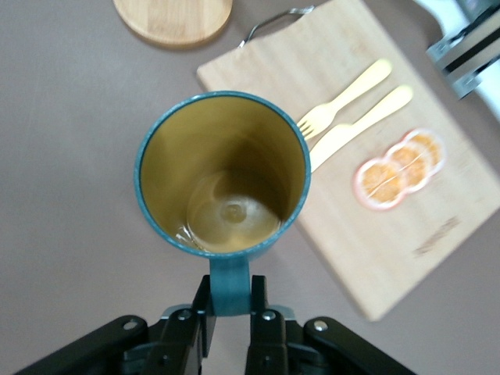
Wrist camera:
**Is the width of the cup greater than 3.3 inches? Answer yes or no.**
no

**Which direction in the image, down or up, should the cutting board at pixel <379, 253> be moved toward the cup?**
up

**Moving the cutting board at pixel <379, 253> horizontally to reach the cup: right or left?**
left

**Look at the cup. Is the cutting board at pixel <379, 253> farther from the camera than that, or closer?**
farther

